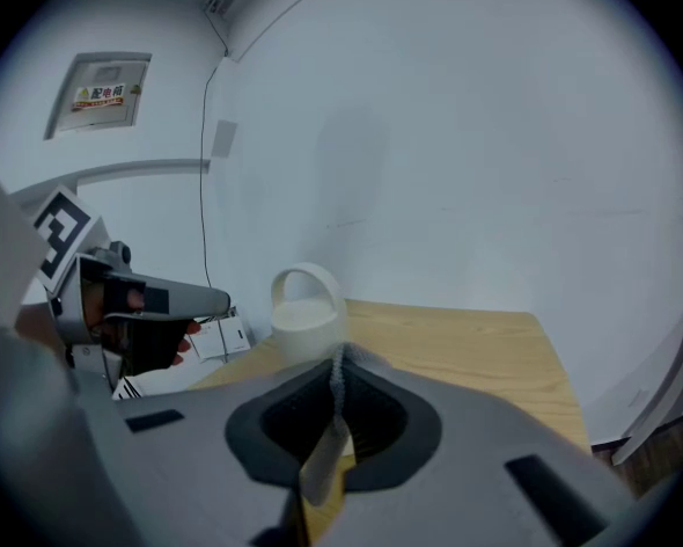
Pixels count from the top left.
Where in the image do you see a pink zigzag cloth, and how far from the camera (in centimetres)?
no pink zigzag cloth in view

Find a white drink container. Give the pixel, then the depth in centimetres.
(305, 318), 11 cm

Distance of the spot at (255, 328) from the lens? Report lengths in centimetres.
102 cm

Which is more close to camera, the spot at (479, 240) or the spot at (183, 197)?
the spot at (479, 240)

